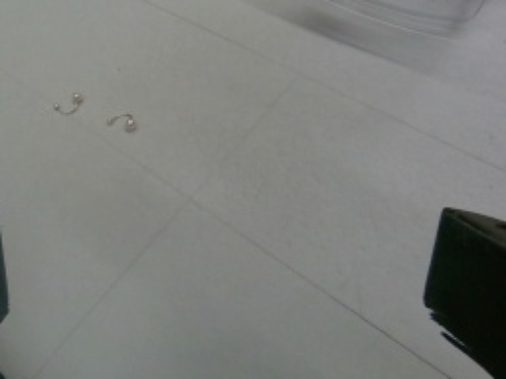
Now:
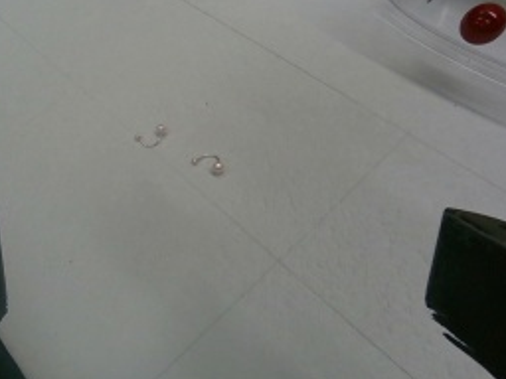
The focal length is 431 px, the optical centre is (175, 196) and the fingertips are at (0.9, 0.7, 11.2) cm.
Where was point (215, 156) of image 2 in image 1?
[128, 115]
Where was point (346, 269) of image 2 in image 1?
[250, 198]
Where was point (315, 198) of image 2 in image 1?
[219, 140]
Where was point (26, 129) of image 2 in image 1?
out of view
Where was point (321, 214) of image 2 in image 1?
[225, 153]
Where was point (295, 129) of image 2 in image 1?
[199, 81]
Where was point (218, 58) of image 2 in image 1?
[126, 26]
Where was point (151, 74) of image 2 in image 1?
[64, 47]
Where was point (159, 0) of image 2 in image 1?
out of view
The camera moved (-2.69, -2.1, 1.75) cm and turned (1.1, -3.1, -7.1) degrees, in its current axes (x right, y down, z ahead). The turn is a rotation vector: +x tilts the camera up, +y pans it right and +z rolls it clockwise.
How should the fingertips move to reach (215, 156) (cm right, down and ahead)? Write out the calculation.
Match in image 1: (128, 115)
Lens distortion: small
With the camera's turn undone = (128, 115) rotated by (-1.1, 3.1, 7.1) degrees = (161, 120)
Shift in x = 161 - 215 = -54 px
Pixels from centre = 161 - 175 = -14 px
Depth = (focal length × move right - pixels from centre × move ahead) / shift = (431 × (-2.69) - (-14) × 1.75) / (-54) = (-1159.39 - (-24.5)) / (-54) = -1134.89 / (-54) = 21.0 cm
Right of the camera = (x - centre x) × depth / focal length = (215 - 175) × 21.0 / 431 = 1.9 cm
Down from the camera = (y - centre y) × depth / focal length = (156 - 196) × 21.0 / 431 = -1.9 cm
Offset = (right, down, depth) - fingertips = (1.9, -1.9, 21.0) - (0.9, 0.7, 11.2) = (1.0, -2.6, 9.8) cm
If I closed now, would that point be between the fingertips? no
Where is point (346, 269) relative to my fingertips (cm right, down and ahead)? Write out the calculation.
Match in image 1: (250, 198)
Lens distortion: small
With the camera's turn undone = (250, 198) rotated by (-1.1, 3.1, 7.1) degrees = (273, 217)
Shift in x = 273 - 346 = -73 px
Pixels from centre = 273 - 175 = 98 px
Depth = (focal length × move right - pixels from centre × move ahead) / shift = (431 × (-2.69) - 98 × 1.75) / (-73) = (-1159.39 - 171.5) / (-73) = -1330.89 / (-73) = 18.2 cm
Right of the camera = (x - centre x) × depth / focal length = (346 - 175) × 18.2 / 431 = 7.2 cm
Down from the camera = (y - centre y) × depth / focal length = (269 - 196) × 18.2 / 431 = 3.1 cm
Offset = (right, down, depth) - fingertips = (7.2, 3.1, 18.2) - (0.9, 0.7, 11.2) = (6.3, 2.4, 7.0) cm
If I closed now, would that point be between the fingertips? no
